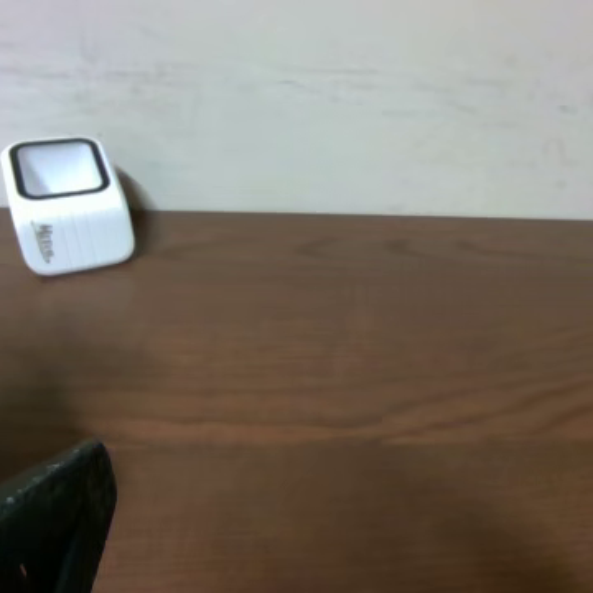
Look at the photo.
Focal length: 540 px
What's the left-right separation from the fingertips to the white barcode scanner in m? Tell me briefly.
0.259 m left, more or less.

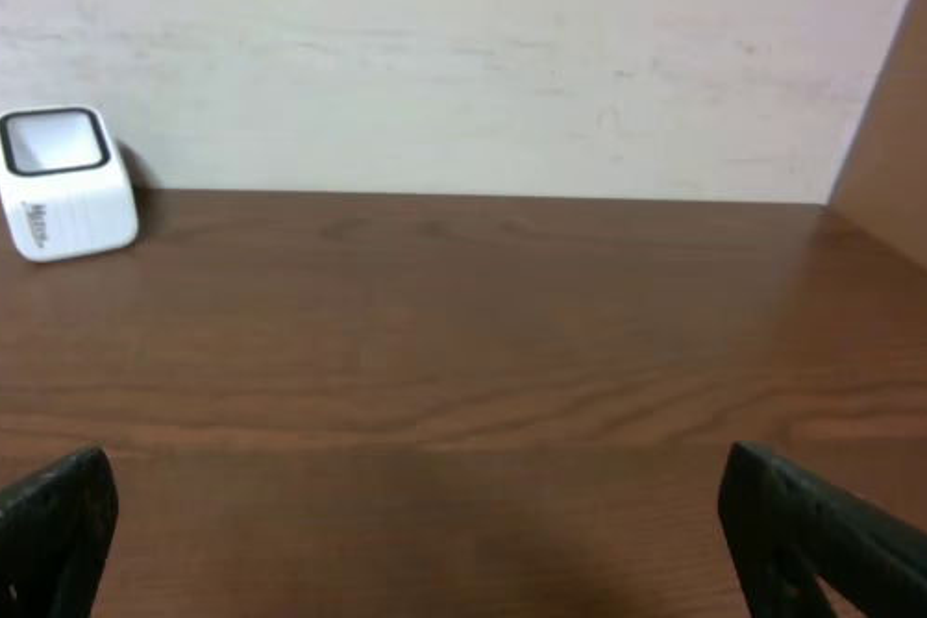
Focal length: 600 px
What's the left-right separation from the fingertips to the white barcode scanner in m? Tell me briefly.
0.259 m left, more or less.

